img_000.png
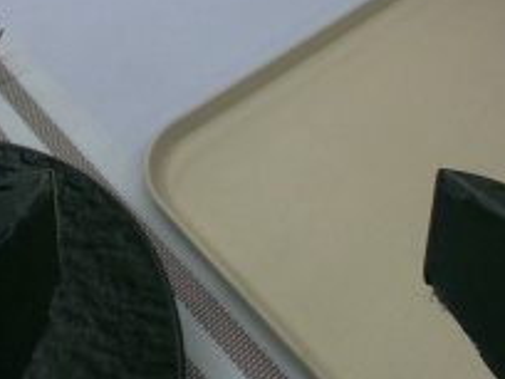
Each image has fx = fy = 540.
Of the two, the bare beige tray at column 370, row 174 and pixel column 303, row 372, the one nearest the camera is pixel column 303, row 372.
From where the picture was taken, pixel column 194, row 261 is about 22.5 centimetres away.
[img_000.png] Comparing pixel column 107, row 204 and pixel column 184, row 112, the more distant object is pixel column 184, row 112.
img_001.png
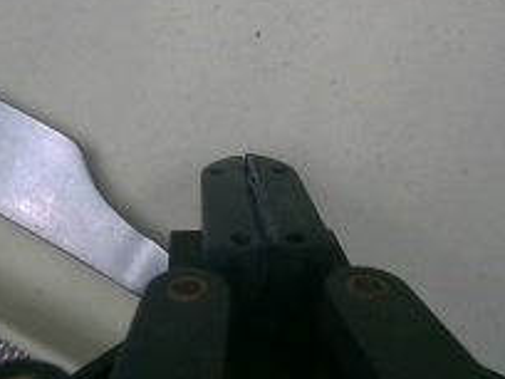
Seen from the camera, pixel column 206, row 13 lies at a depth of 11.3 centimetres.
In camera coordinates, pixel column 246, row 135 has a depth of 11.5 centimetres.
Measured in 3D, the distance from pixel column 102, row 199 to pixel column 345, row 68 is 5.9 centimetres.
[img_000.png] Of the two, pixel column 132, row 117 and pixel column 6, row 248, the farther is pixel column 132, row 117.
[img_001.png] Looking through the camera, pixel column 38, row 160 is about 11.3 centimetres away.
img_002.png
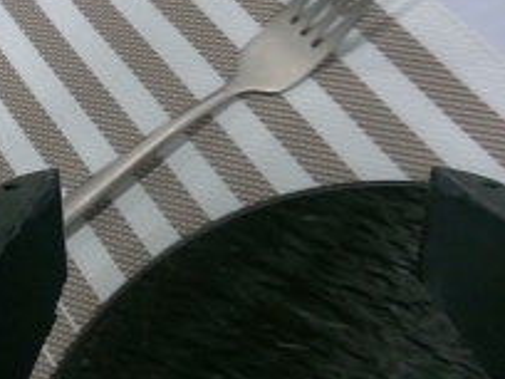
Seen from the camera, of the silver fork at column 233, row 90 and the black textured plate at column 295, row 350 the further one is the silver fork.
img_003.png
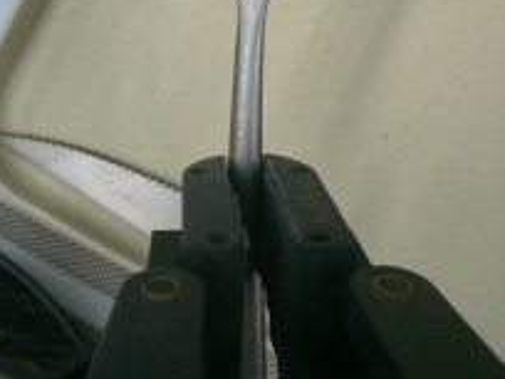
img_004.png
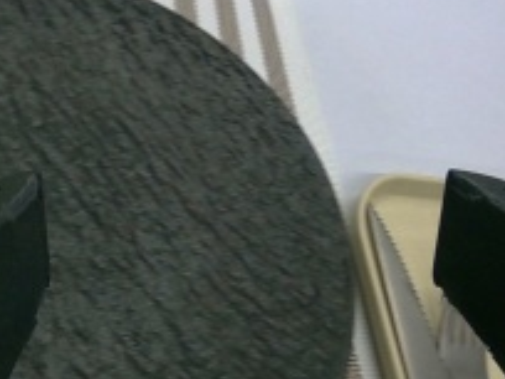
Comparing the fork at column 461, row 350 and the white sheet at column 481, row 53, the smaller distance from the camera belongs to the fork.
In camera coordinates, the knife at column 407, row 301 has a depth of 23.2 centimetres.
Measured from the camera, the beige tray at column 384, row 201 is 25.6 centimetres away.
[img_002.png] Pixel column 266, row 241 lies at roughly 15.4 centimetres from the camera.
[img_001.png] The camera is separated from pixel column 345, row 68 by 11.4 centimetres.
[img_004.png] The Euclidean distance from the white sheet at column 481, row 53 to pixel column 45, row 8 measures 29.2 centimetres.
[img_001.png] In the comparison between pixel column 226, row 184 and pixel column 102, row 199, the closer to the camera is pixel column 226, row 184.
